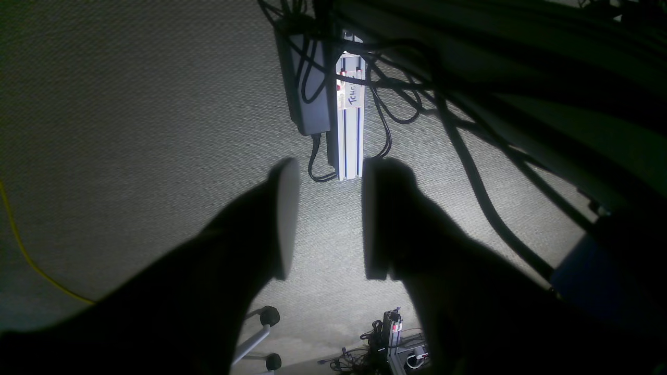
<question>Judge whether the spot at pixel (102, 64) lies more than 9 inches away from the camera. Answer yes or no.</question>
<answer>yes</answer>
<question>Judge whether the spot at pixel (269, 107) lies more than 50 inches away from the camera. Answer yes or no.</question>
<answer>no</answer>
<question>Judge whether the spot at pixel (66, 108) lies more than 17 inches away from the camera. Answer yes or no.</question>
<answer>yes</answer>
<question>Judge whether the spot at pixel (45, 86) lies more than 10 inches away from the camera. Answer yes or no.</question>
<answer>yes</answer>
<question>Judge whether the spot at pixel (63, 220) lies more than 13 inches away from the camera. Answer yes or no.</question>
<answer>yes</answer>
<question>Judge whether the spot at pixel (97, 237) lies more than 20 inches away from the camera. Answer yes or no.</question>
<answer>yes</answer>
